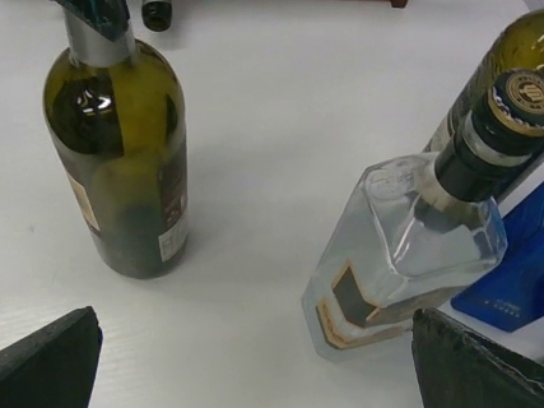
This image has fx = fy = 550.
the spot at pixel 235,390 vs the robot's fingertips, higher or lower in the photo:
lower
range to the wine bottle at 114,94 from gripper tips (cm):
16.0
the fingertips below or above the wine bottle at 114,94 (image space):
below
